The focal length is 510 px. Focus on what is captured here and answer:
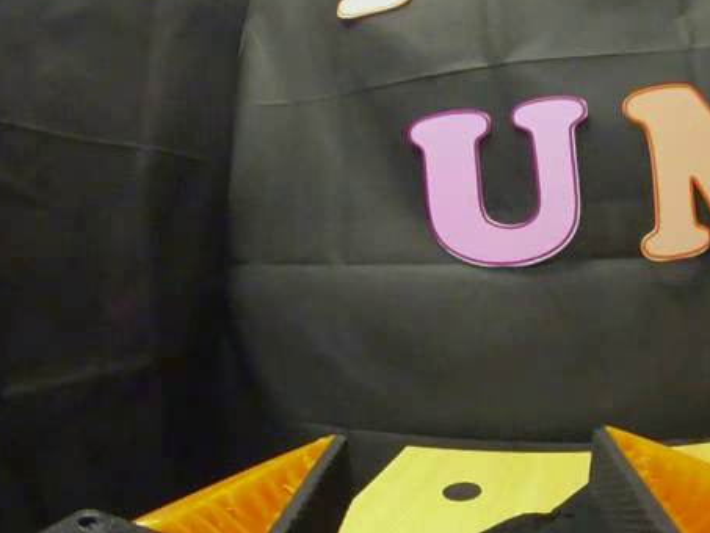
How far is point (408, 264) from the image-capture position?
32.38 inches

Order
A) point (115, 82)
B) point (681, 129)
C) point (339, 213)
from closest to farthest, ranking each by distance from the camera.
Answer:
1. point (681, 129)
2. point (115, 82)
3. point (339, 213)

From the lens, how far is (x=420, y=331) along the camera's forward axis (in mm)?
809

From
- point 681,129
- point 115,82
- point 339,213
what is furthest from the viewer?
point 339,213

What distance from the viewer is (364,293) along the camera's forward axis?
0.861m

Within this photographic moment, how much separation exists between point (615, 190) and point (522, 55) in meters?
0.300

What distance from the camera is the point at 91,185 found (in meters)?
0.697

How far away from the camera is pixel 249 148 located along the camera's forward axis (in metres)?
1.023

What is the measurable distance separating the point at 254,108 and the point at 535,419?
0.886 m

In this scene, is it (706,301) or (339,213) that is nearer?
(706,301)

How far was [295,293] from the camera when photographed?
0.942 meters

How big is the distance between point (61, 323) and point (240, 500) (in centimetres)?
67.1

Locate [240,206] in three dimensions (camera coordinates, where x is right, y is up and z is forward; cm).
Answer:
(-24.4, 13.7, 102.5)

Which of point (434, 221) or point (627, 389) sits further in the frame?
point (434, 221)

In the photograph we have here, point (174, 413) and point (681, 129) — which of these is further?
point (174, 413)

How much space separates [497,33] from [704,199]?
468 mm

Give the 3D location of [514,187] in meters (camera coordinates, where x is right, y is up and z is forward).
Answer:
(0.246, 0.138, 0.731)

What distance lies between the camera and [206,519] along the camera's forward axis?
0.327 feet

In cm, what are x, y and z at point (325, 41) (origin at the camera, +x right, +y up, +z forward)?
(-8.1, 52.2, 93.8)

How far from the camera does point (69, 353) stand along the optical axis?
0.649m

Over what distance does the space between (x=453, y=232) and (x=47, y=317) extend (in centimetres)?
65.0

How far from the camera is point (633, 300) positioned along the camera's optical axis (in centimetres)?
63.8

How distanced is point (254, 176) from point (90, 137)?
390mm
